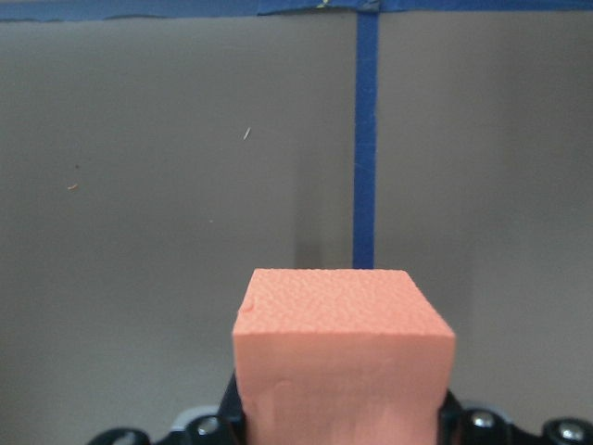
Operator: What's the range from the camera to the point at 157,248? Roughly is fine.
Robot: approximately 8 in
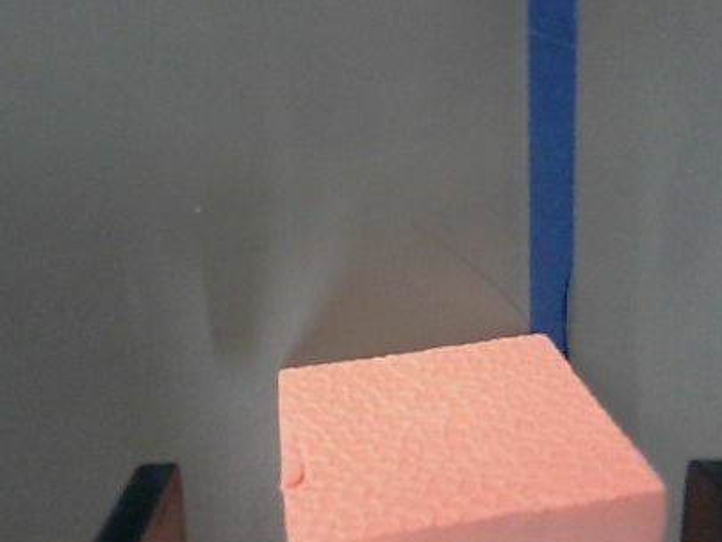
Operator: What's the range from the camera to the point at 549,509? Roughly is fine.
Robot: approximately 5 in
